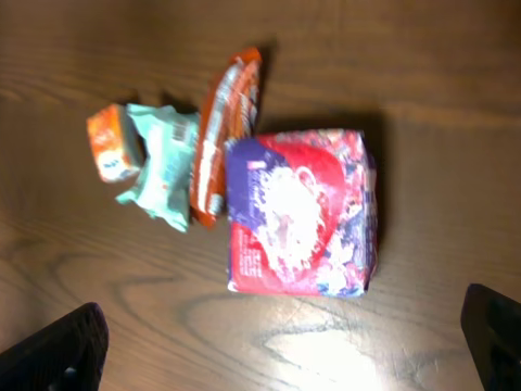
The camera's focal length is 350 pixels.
Input: tcp to the package at (302, 174) along the approach axis, how far
Output: Approximately 18.4 cm.
Input: How far do I shift left or right to line up with the package at (302, 174)?
Output: I'd say 2.1 cm right.
